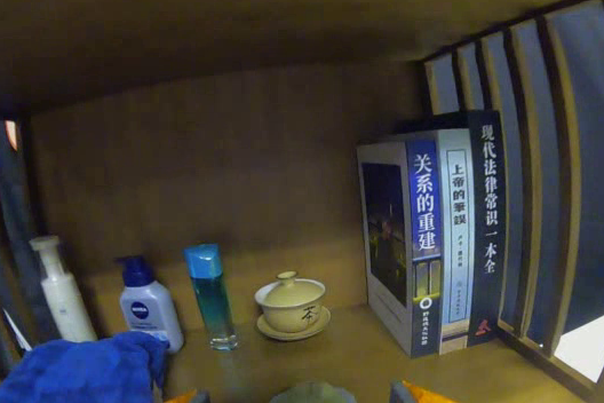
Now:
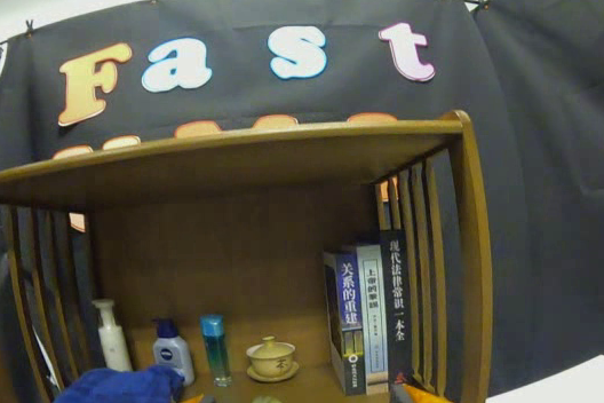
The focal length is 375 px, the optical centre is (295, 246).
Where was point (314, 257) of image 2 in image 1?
[344, 155]
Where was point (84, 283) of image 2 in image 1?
[14, 217]
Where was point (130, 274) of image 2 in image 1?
[81, 197]
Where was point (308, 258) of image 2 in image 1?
[336, 157]
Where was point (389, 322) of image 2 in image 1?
[478, 246]
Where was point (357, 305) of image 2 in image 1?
[436, 220]
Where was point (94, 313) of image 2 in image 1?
[32, 258]
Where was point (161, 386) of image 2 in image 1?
[136, 372]
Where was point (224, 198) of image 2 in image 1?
[212, 77]
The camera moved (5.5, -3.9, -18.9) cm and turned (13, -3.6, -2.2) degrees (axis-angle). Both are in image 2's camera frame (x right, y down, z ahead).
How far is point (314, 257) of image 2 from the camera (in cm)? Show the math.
In image 1: (344, 155)
Lens distortion: too large to triangulate
Depth: about 62.3 cm
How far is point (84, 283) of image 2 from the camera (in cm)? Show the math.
In image 1: (14, 217)
Lens distortion: too large to triangulate
Depth: about 54.0 cm
